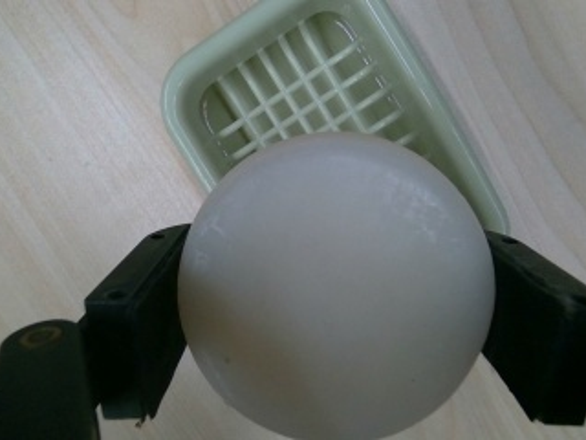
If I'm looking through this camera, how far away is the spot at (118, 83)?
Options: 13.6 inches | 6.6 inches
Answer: 6.6 inches
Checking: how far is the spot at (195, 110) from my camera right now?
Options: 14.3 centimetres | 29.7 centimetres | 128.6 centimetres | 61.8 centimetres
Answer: 14.3 centimetres
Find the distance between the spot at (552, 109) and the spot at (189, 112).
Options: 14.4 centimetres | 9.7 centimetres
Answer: 14.4 centimetres
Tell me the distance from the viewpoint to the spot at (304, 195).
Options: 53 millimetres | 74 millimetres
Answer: 74 millimetres
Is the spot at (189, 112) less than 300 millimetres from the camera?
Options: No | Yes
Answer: Yes
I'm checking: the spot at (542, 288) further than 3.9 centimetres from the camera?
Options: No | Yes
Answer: Yes
